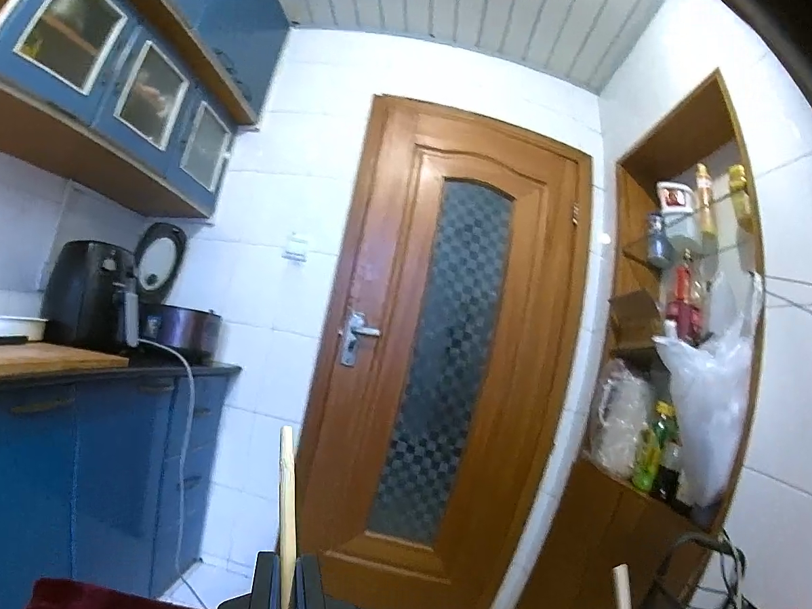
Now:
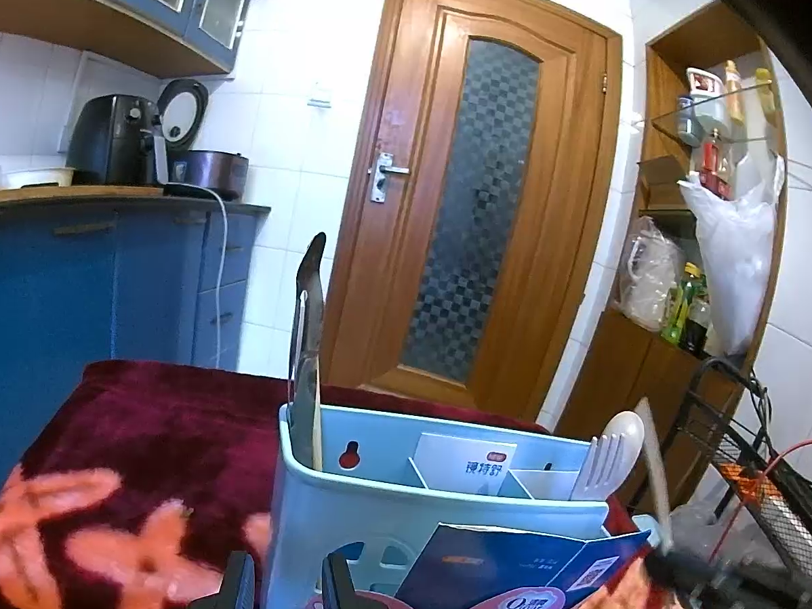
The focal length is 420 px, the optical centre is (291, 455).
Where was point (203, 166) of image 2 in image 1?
[176, 324]
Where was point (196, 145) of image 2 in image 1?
[171, 296]
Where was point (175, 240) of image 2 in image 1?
[141, 409]
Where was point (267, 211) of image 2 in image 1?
[238, 370]
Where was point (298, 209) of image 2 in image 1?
[269, 370]
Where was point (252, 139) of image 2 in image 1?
[227, 292]
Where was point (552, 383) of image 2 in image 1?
[521, 540]
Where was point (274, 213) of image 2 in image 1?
[245, 372]
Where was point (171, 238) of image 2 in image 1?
[136, 407]
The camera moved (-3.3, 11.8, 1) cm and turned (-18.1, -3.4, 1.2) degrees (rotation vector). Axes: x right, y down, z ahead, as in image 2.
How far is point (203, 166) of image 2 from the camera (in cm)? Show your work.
Match in image 1: (176, 324)
Lens distortion: too large to triangulate
Depth by eye ≈ 102.5 cm
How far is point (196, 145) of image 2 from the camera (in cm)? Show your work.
Match in image 1: (171, 296)
Lens distortion: too large to triangulate
Depth by eye ≈ 119.2 cm
